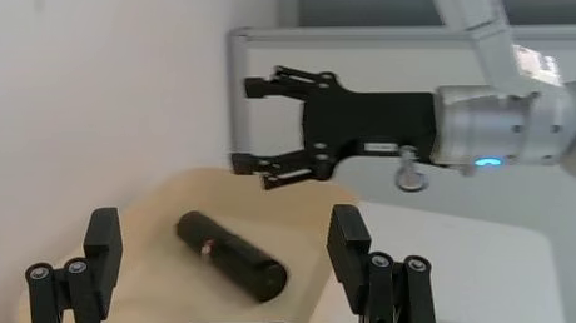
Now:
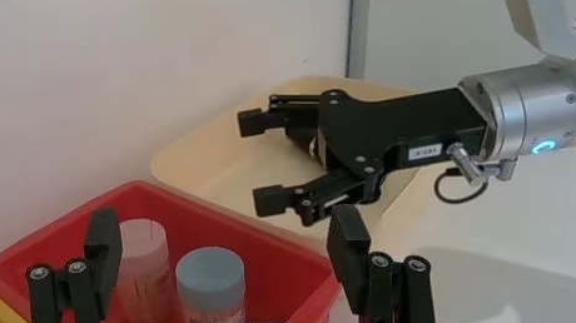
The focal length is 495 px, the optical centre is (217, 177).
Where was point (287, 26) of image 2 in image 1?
[165, 117]
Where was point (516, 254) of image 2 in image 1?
out of view
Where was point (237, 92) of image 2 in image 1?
[114, 196]
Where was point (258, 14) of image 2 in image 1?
[132, 108]
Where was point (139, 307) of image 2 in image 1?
out of view
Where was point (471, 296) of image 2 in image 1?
out of view
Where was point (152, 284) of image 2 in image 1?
out of view
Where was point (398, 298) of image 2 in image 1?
on the gripper
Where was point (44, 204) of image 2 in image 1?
out of view
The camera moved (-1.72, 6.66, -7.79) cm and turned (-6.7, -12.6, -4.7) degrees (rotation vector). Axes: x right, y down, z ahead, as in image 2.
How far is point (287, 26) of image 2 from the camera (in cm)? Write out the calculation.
In image 1: (165, 117)
Lens distortion: small
Without the rotation = (165, 117) rotated by (6.7, 12.6, 4.7) degrees = (282, 57)
Shift in y = 57 − 26 = 31 px
Pixels from centre = 57 − 177 = -120 px
Depth = (focal length × move down − pixels from centre × move ahead) / shift = (495 × 6.66 − (-120) × (-7.79)) / 31 = (3296.7 − 934.8) / 31 = 2361.9 / 31 = 76.2 cm
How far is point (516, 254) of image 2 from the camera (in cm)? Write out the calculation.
In image 1: out of view, so can't triangulate
Depth by eye ≈ 52.6 cm
